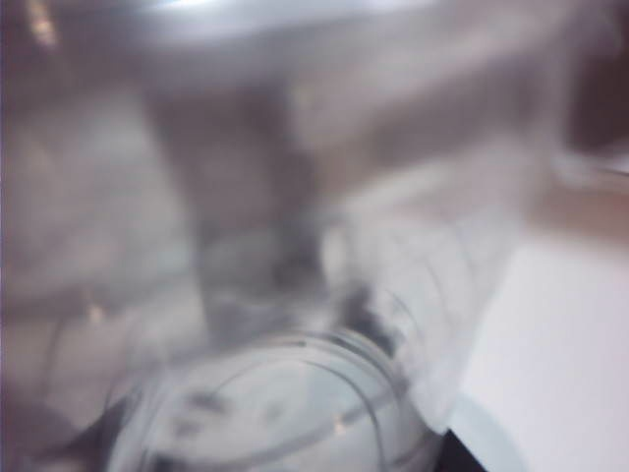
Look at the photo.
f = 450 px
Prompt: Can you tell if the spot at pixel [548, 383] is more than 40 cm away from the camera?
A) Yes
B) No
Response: B) No

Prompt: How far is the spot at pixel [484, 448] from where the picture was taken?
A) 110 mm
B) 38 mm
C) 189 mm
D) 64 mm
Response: C) 189 mm

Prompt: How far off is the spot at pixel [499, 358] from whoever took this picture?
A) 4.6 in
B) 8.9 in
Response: B) 8.9 in

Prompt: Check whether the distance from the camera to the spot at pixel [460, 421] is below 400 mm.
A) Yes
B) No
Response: A) Yes

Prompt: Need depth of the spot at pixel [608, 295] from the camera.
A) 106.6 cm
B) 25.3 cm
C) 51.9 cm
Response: B) 25.3 cm

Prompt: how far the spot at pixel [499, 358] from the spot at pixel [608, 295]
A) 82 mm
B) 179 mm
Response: A) 82 mm

